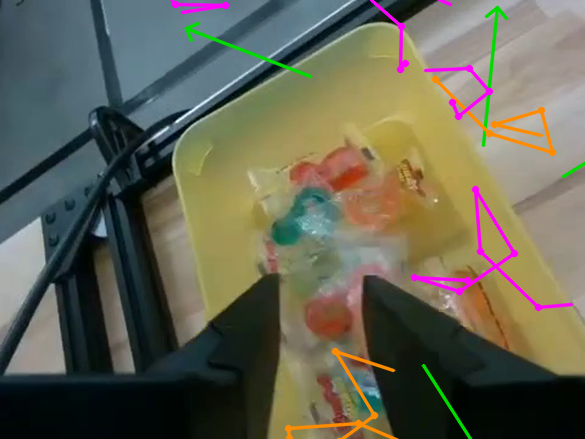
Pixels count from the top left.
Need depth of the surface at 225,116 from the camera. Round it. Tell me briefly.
I'd estimate 20 cm.
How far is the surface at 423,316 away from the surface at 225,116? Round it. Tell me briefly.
It comes to 15 cm.
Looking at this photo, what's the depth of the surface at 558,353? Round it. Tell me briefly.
17 cm or so.
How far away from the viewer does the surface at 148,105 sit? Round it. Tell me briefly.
The depth is 156 cm.
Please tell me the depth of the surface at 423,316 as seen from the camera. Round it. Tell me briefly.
Looks like 8 cm.
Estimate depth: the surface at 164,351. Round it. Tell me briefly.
Looks like 23 cm.
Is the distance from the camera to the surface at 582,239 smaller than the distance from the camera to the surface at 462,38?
yes
